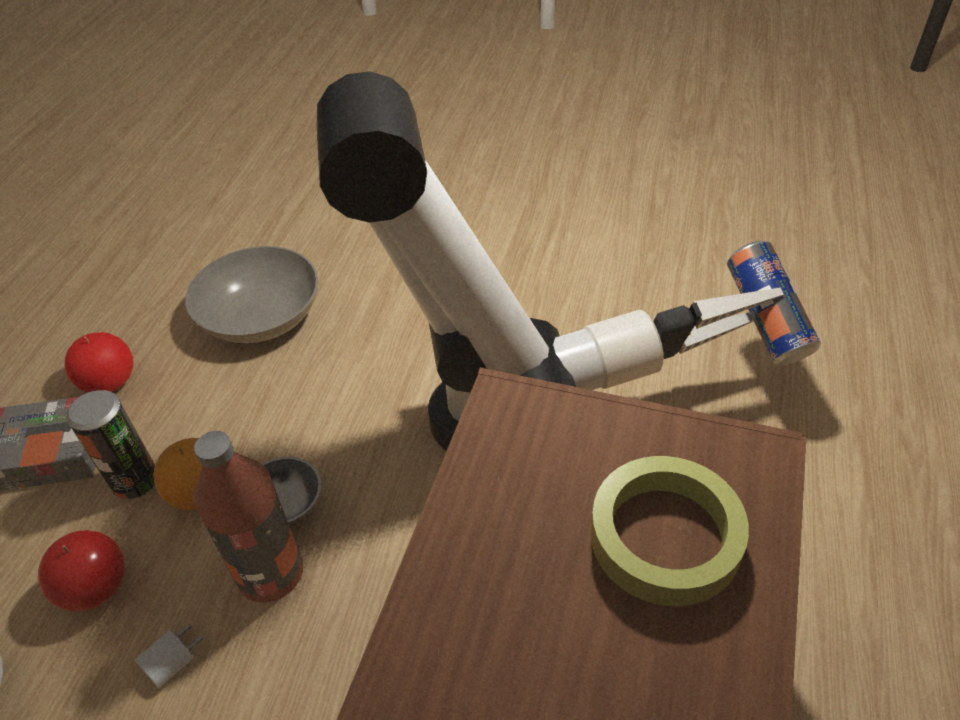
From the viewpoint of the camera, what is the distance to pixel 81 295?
1.171 meters

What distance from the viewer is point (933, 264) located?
1148 mm

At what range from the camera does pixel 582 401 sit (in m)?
0.656

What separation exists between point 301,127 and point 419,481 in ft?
2.593

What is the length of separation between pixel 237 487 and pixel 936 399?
0.802 m

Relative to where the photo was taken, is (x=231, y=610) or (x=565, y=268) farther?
(x=565, y=268)

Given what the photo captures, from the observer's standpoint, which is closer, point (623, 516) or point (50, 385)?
point (623, 516)

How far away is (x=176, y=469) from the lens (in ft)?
2.860

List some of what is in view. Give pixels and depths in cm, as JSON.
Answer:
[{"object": "bowl", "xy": [252, 294], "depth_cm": 115.1}]

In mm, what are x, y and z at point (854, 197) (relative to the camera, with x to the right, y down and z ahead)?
(569, -247, 1257)

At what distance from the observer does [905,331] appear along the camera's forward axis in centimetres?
106.3

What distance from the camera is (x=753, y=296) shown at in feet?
2.886

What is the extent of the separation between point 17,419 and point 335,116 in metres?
0.587

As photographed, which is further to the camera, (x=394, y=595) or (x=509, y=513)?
(x=509, y=513)

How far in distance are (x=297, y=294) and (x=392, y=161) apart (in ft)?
1.705

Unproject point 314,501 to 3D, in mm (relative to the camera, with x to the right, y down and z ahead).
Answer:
(-177, 151, 885)

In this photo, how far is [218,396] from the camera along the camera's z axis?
1.032 m

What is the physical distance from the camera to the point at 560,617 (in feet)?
1.751
